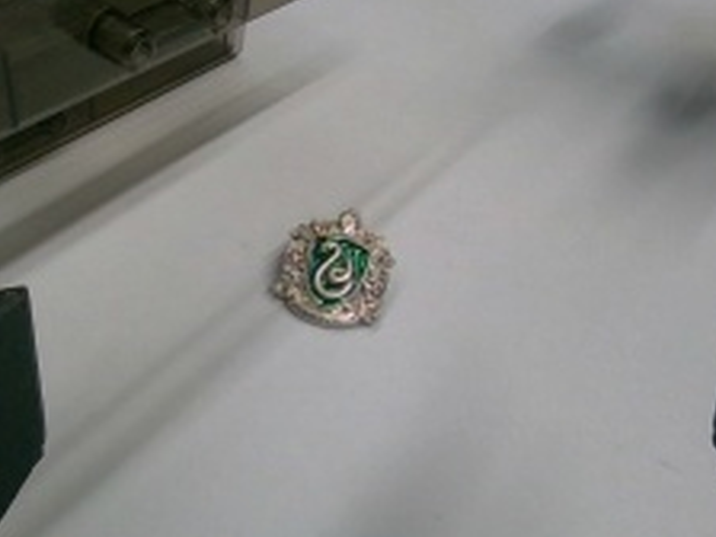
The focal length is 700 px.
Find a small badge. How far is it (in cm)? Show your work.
Pixel: (337, 260)
Endpoints: (320, 324), (350, 213)
Size in the image = sqrt((350 - 320)^2 + (324 - 213)^2) = 115 px
True size: about 3.8 cm
Distance from the camera = focal length * true size / size in the image = 700 * 3.8 / 115 = 23.1 cm
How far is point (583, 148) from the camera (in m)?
0.305
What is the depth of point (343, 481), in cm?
18.0
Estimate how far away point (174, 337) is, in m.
0.201
